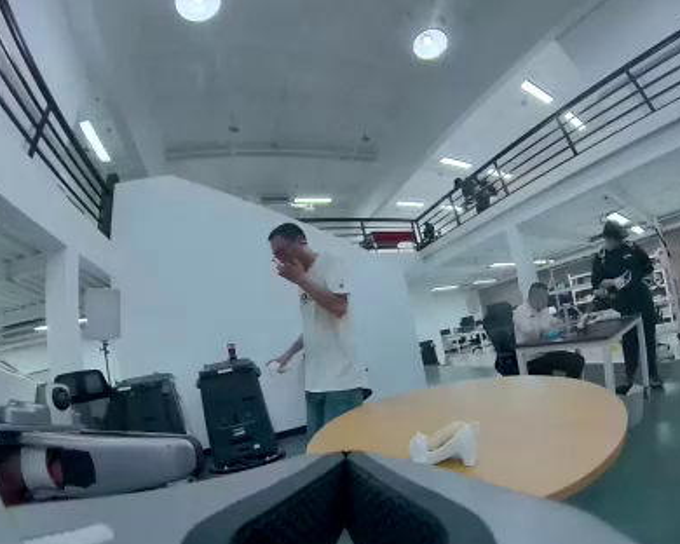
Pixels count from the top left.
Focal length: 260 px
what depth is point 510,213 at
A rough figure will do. 3.56 metres.
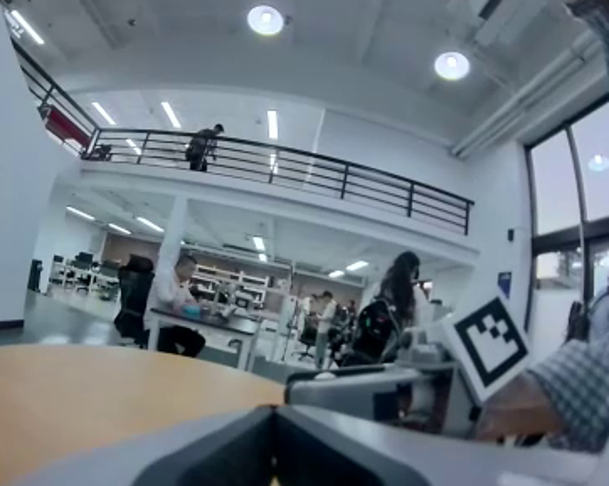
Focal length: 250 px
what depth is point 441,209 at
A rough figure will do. 4.43 metres.
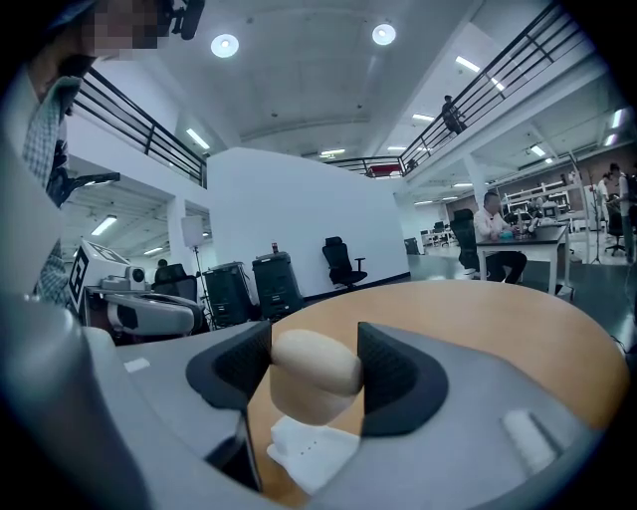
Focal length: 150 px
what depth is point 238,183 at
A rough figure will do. 2.51 metres.
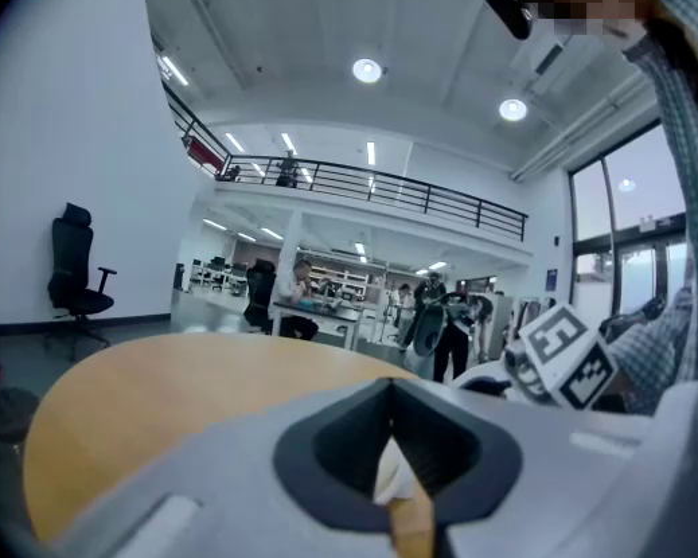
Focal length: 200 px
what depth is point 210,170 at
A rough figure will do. 3.97 metres.
